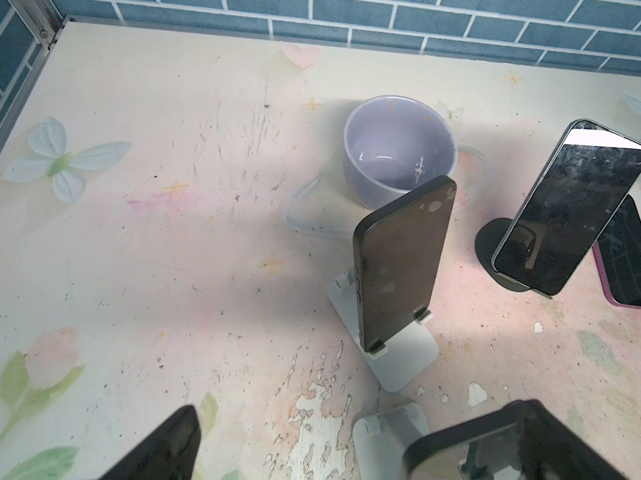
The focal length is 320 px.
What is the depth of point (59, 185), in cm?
34.1
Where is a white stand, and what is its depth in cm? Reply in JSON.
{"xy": [408, 352], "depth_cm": 30.6}
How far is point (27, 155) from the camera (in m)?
0.351
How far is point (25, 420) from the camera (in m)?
0.254
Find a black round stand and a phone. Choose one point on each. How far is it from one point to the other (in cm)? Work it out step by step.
Black round stand: pixel (491, 233), depth ≈ 38.4 cm
Phone: pixel (596, 163), depth ≈ 28.1 cm
Offset across the image ≈ 7.6 cm
Depth offset = 38.4 - 28.1 = 10.3 cm
Distance = sqrt(offset across the image^2 + depth offset^2) = sqrt(7.6^2 + 10.3^2) = 12.8 cm
